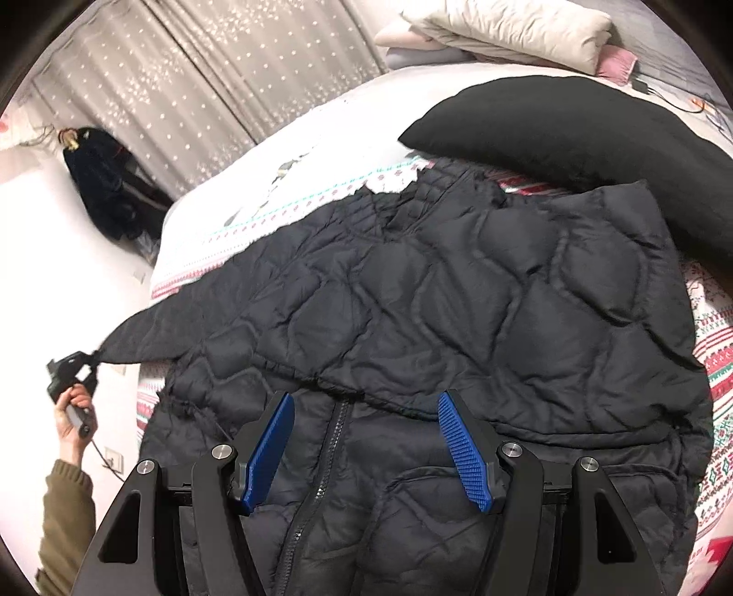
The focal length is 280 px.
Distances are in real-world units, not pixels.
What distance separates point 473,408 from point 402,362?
0.064m

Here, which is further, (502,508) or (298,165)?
(298,165)

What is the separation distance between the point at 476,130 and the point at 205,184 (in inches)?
47.68

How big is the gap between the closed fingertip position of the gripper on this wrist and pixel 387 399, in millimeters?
77

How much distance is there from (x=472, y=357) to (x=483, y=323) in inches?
1.02

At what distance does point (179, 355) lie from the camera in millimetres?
319

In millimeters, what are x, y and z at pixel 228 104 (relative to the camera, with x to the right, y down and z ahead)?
(-1024, -1588, 1426)

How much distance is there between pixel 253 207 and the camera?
556mm

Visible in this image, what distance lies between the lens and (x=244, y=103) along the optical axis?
148.2cm

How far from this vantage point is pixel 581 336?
0.485ft

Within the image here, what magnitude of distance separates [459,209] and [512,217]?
6.4cm

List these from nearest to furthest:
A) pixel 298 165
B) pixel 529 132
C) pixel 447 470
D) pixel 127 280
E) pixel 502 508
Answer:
1. pixel 502 508
2. pixel 447 470
3. pixel 529 132
4. pixel 298 165
5. pixel 127 280

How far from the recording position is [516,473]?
0.202 ft

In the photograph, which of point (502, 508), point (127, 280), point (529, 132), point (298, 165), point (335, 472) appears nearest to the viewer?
point (502, 508)

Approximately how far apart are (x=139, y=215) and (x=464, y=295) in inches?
85.61

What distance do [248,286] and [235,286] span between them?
27 mm

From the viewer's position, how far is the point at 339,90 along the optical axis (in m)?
1.761

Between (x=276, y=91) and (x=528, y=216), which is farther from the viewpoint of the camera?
(x=276, y=91)

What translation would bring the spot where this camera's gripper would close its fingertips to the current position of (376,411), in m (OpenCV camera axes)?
(0.005, 0.031, 0.078)

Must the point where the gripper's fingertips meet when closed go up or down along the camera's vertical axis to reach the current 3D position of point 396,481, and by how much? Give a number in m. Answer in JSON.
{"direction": "down", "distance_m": 0.070}

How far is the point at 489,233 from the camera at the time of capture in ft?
0.704

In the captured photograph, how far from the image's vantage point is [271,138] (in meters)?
1.012

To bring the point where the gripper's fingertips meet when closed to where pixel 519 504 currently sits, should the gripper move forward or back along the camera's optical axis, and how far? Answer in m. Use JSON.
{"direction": "back", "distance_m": 0.079}

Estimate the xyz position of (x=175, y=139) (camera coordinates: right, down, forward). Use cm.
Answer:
(-139.1, -131.3, 136.3)

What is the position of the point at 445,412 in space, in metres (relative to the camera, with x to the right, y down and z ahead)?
(0.031, 0.036, 0.107)

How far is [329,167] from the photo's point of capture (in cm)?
51.0

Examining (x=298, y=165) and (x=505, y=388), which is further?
(x=298, y=165)
